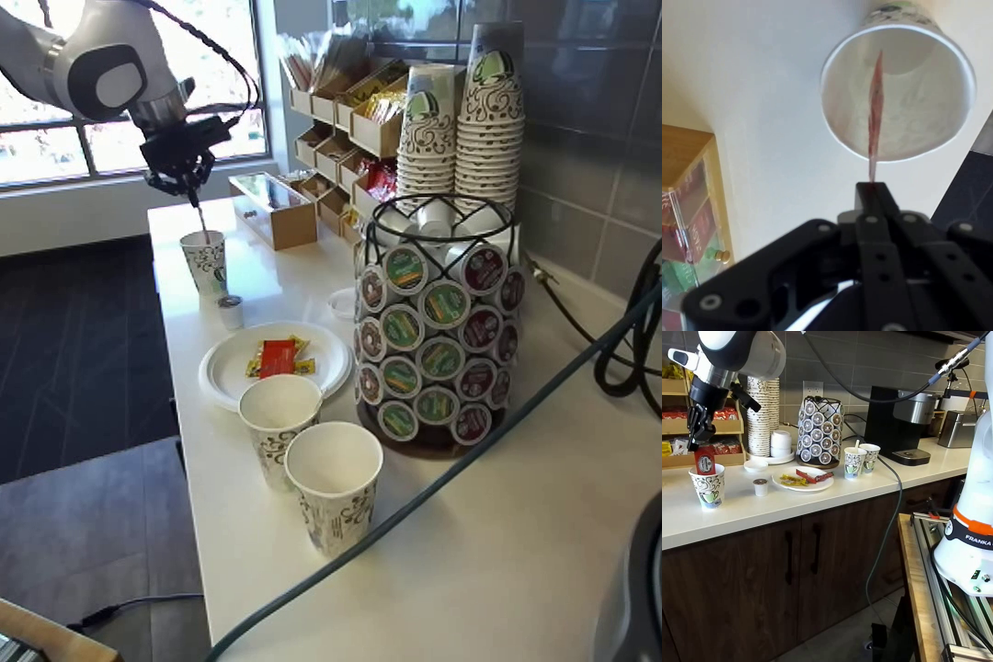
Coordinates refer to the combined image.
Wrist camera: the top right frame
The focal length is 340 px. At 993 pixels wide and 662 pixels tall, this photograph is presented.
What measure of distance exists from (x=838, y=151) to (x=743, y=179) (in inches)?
5.21

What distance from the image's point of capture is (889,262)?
95 millimetres

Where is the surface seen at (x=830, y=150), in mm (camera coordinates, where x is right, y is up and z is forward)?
(3, 16, 367)

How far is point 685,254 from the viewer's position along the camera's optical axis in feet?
1.197

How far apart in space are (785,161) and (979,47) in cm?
22.2

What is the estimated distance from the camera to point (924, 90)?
0.263 m

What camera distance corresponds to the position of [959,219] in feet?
4.904

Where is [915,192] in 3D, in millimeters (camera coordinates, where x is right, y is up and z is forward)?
(97, -30, 382)

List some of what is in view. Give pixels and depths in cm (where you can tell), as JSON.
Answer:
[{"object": "glass-lidded tea box", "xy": [663, 221]}, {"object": "sachet", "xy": [876, 109]}, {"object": "cup", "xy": [928, 102], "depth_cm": 24.7}]

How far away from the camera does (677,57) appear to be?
33.3cm

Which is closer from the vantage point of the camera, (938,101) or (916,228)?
(916,228)

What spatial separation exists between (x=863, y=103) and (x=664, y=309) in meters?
0.394

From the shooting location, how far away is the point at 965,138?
33.3cm

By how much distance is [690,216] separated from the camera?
0.344 metres

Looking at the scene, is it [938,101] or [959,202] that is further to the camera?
[959,202]

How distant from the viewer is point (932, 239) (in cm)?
11.4

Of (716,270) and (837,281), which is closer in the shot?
(837,281)

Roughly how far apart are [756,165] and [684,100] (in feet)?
0.354
